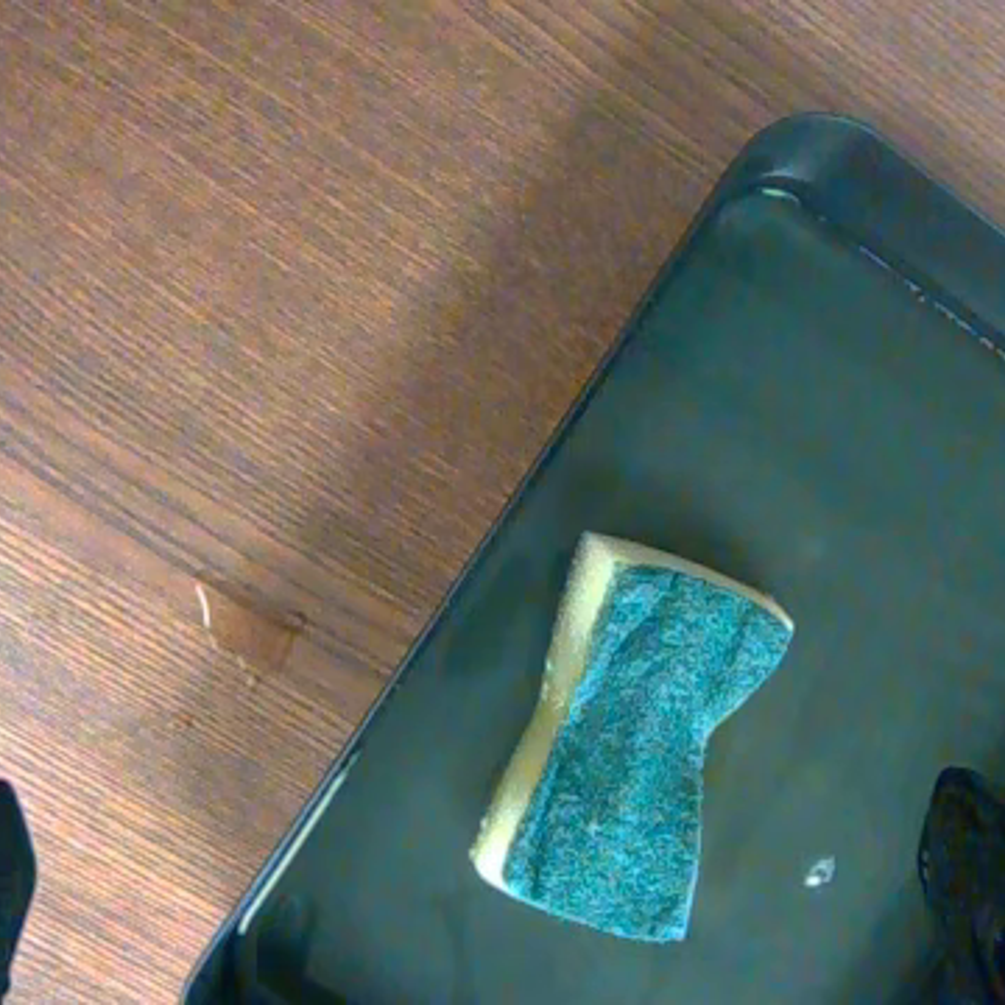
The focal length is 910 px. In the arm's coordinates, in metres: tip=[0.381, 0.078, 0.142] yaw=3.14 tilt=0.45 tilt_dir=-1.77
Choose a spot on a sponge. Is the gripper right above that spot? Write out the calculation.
Sponge: at (668, 643)
Going straight down, the gripper lands at: (428, 624)
Offset right in the picture ≈ 0.057 m
Offset up in the picture ≈ -0.001 m
Picture right, in the arm's axes = (cos(yaw), sin(yaw)) = (cos(3.14), sin(3.14)) = (-1.000, 0.002)
Picture up, in the arm's axes = (-sin(yaw), cos(yaw)) = (-0.002, -1.000)
Move = offset right * picture right + offset up * picture up = 0.057 * (-1.000, 0.002) + (-0.001) * (-0.002, -1.000) = (-0.057, 0.001) m
New position = tip + move = (0.381, 0.078) + (-0.057, 0.001) = (0.324, 0.079) m
Length of the move = sqrt((-0.057)^2 + 0.001^2) = 0.057 m
Lined up (within 0.02 m)? 0.057 >= 0.02, so no
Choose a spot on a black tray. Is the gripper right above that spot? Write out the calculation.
Black tray: at (875, 422)
Going straight down, the gripper lands at: (428, 624)
Offset right in the picture ≈ 0.124 m
Offset up in the picture ≈ 0.055 m
Picture right, in the arm's axes = (cos(yaw), sin(yaw)) = (cos(3.14), sin(3.14)) = (-1.000, 0.002)
Picture up, in the arm's axes = (-sin(yaw), cos(yaw)) = (-0.002, -1.000)
Move = offset right * picture right + offset up * picture up = 0.124 * (-1.000, 0.002) + 0.055 * (-0.002, -1.000) = (-0.124, -0.055) m
New position = tip + move = (0.381, 0.078) + (-0.124, -0.055) = (0.257, 0.023) m
Length of the move = sqrt((-0.124)^2 + (-0.055)^2) = 0.136 m
Lined up (within 0.02 m)? 0.136 >= 0.02, so no
